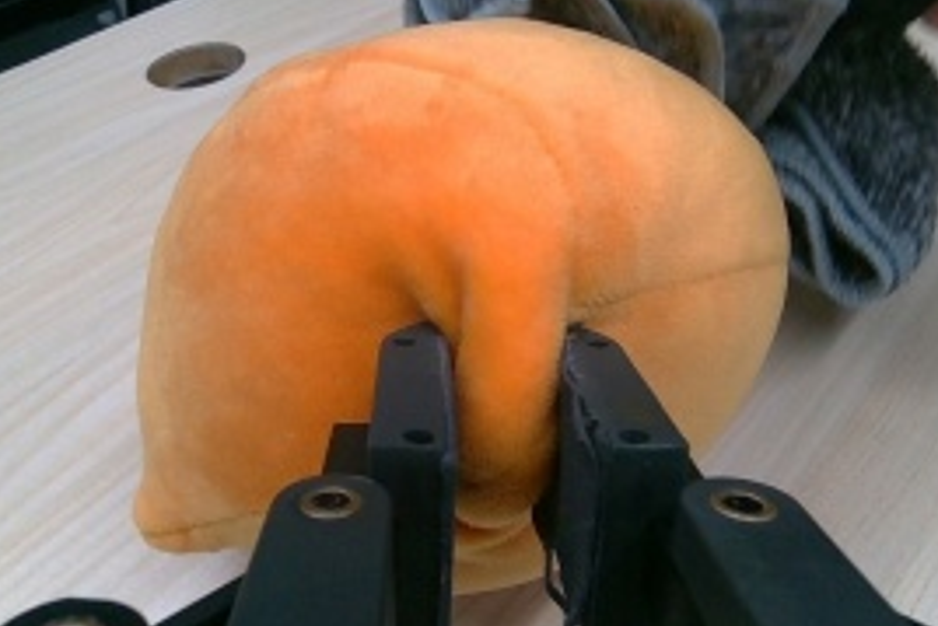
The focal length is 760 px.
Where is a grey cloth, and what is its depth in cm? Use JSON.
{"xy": [824, 78], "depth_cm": 17.6}
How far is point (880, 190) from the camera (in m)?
0.18
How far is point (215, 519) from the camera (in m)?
0.15
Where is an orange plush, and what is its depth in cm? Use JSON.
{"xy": [474, 176], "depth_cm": 9.7}
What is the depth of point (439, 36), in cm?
10.8
